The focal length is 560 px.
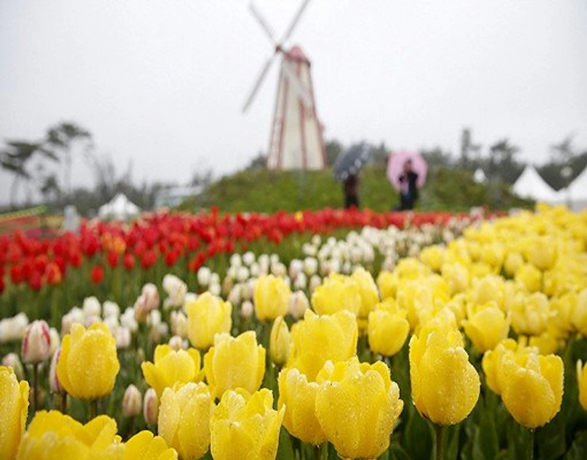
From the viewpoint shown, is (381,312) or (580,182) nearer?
(381,312)

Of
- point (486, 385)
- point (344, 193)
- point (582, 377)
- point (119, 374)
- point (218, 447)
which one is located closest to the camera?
point (218, 447)

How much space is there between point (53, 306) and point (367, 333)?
2377mm

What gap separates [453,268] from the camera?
7.54 ft

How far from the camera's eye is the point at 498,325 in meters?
1.46

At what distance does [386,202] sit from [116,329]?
19.7m

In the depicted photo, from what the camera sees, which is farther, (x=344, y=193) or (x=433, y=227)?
(x=344, y=193)

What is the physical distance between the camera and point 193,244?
15.7ft

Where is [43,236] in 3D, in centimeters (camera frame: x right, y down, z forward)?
(-460, 13, 1027)

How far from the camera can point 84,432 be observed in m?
0.63

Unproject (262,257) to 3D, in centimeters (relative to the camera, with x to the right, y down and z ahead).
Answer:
(-21, 19, 386)

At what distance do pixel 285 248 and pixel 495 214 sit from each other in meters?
6.58

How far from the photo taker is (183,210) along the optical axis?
2292 cm

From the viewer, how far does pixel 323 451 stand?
94 cm

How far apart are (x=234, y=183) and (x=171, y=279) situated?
70.2 ft

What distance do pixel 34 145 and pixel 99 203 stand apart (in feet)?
98.0

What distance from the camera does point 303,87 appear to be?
24.5 m

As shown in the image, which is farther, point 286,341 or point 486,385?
point 486,385

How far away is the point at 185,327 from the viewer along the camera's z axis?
73.7 inches

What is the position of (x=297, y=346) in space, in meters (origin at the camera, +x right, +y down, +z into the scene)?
(0.01, 0.23, 1.09)

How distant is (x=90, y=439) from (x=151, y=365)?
1.63 feet

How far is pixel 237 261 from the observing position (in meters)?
3.97

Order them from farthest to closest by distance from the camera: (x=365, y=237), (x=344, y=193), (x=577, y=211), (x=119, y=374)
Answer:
(x=577, y=211), (x=344, y=193), (x=365, y=237), (x=119, y=374)
